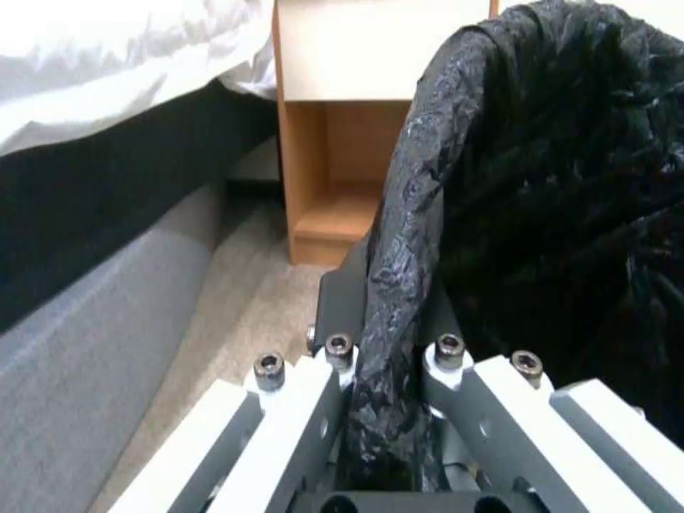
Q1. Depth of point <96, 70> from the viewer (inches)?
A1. Roughly 13 inches.

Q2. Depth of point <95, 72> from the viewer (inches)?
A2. Roughly 13 inches.

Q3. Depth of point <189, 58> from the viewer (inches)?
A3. Roughly 17 inches.

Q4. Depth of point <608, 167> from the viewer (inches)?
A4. Roughly 7 inches.

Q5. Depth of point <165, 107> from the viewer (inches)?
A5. Roughly 19 inches.

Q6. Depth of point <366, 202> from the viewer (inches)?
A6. Roughly 35 inches.

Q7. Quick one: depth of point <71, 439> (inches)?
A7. Approximately 15 inches.

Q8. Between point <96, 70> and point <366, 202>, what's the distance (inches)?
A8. My estimate is 25 inches.

